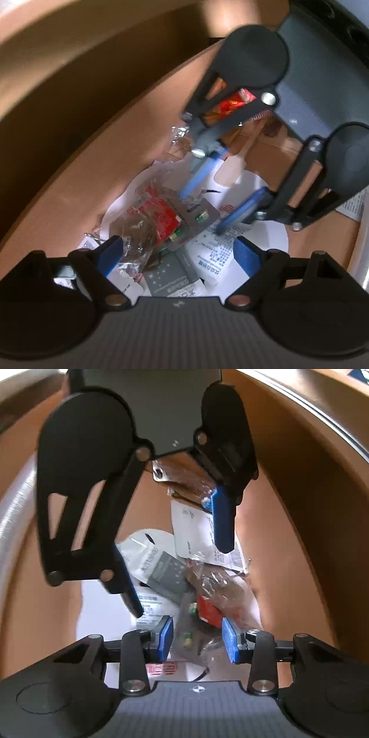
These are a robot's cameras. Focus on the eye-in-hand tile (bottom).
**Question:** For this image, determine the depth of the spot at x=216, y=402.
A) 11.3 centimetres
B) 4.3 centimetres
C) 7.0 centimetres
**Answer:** A) 11.3 centimetres

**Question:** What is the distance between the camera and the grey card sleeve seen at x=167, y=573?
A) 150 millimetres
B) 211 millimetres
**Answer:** B) 211 millimetres

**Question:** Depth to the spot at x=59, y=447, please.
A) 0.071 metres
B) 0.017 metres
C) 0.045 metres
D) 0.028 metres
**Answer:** A) 0.071 metres

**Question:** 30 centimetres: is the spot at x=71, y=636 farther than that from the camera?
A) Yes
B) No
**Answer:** B) No

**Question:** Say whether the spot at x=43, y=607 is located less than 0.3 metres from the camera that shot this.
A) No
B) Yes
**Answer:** B) Yes

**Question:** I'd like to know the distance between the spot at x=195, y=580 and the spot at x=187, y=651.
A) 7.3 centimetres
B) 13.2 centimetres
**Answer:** A) 7.3 centimetres

